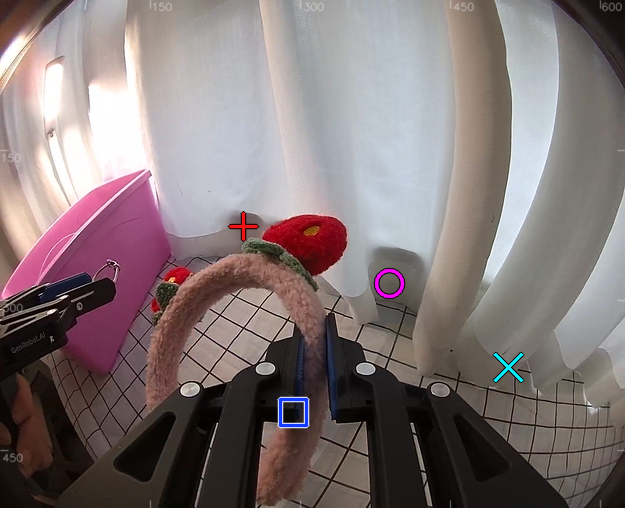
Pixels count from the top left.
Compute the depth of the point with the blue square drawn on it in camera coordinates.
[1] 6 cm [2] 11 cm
[1]
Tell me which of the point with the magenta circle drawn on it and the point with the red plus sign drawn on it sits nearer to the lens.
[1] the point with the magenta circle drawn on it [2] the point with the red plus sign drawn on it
[1]
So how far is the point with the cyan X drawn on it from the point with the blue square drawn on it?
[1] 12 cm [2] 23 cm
[2]
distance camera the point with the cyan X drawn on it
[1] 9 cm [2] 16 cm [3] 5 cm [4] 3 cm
[2]
